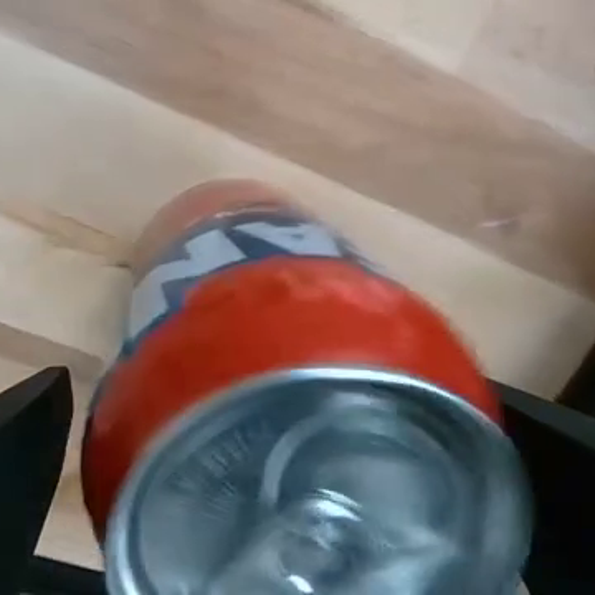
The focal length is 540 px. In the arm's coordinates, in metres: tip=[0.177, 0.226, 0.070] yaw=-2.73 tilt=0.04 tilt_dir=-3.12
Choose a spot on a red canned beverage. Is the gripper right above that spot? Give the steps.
Red canned beverage: pixel (301, 468)
Spot straight below the gripper: (273, 388)
Offset right in the image ≈ -0.001 m
Offset up in the image ≈ 0.012 m (measured in the arm's xy plane; from this camera angle, the point appears below the landing spot)
Image right, in the arm's axes = (cos(yaw), sin(yaw)) = (cos(-2.73), sin(-2.73)) = (-0.916, -0.400)
Image up, in the arm's axes = (-sin(yaw), cos(yaw)) = (0.400, -0.916)
Move = offset right · image right + offset up · image up = -0.001 · (-0.916, -0.400) + 0.012 · (0.400, -0.916) = (0.006, -0.011) m
New position = tip + move = (0.177, 0.226) + (0.006, -0.011) = (0.183, 0.215) m
Distance to move = √(0.006² + (-0.011)²) = 0.013 m
Lined up (within 0.02 m)? 0.013 < 0.02, so yes
